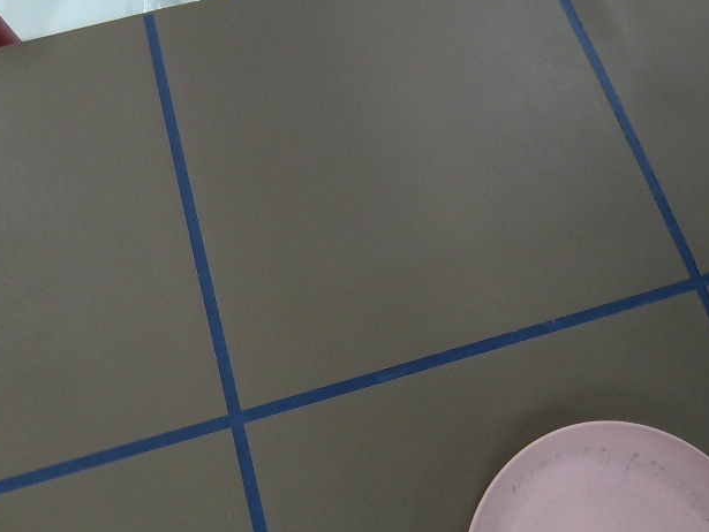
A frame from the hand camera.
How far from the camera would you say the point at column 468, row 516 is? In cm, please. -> 39.7 cm
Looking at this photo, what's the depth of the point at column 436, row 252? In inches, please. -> 17.6 in
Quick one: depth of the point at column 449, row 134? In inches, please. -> 18.7 in
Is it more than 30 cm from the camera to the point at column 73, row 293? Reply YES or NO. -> YES
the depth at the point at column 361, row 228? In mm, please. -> 449 mm
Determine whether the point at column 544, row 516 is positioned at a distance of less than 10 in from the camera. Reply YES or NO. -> NO
